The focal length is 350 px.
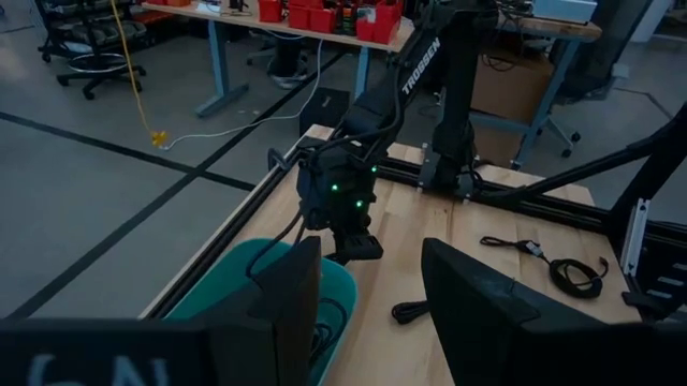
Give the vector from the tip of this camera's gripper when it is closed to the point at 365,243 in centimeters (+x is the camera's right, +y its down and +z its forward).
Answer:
(1.9, 5.2, 41.5)

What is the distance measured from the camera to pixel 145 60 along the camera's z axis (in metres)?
3.811

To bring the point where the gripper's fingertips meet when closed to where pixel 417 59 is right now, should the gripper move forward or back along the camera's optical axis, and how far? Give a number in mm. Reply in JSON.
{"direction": "forward", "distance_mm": 391}

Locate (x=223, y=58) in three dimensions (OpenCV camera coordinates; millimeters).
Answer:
(-1050, -1189, 2975)

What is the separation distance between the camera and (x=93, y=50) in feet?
10.439

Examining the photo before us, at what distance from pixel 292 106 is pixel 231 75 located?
37.96 inches

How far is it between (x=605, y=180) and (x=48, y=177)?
12.235ft

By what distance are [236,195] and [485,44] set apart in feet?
6.088

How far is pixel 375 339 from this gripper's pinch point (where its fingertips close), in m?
0.464

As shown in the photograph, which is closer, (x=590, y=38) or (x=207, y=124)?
(x=590, y=38)

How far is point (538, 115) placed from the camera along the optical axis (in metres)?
2.312

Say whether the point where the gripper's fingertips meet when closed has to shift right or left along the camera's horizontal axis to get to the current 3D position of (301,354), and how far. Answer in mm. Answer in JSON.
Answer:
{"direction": "left", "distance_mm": 20}

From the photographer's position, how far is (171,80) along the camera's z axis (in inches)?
135.51

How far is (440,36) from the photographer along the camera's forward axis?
508 mm

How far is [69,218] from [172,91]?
1.749 m

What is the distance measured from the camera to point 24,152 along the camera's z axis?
232.2 cm

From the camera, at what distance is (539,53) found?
8.032 feet

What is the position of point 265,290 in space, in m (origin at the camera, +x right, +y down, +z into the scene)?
(-0.016, 0.019, 0.070)

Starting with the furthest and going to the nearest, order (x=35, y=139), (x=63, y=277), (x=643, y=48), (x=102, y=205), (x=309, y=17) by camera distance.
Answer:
(x=643, y=48) → (x=35, y=139) → (x=309, y=17) → (x=102, y=205) → (x=63, y=277)

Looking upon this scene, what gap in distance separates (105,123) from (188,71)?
1264 millimetres

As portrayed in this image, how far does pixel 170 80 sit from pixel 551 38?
330.5cm

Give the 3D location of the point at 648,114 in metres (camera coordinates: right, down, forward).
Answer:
(3.332, -0.906, 3.780)

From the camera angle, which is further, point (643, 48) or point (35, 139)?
point (643, 48)

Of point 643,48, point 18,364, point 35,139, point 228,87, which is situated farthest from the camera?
point 643,48

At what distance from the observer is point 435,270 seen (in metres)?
0.095

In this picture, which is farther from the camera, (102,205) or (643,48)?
(643,48)

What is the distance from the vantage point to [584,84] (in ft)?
9.020
